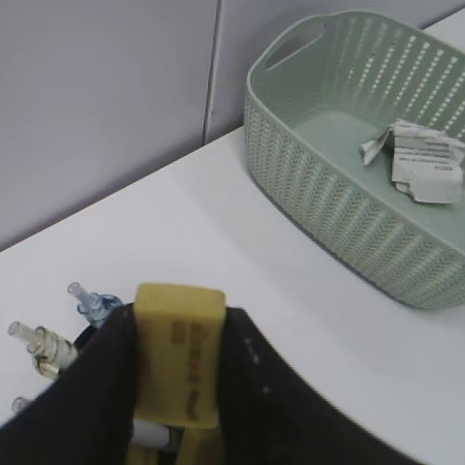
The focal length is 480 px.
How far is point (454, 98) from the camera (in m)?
0.359
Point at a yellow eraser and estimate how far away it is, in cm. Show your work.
Location: (180, 319)
Endpoints: (172, 424), (181, 286)
Apparent size = √((181 - 172)² + (424 - 286)²) = 138 px
Real size ≈ 3.2 cm
Distance from the camera = focal length × real size / apparent size = 480 × 3.2 / 138 = 11.1 cm
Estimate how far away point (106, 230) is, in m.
0.354
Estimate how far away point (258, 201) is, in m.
0.369
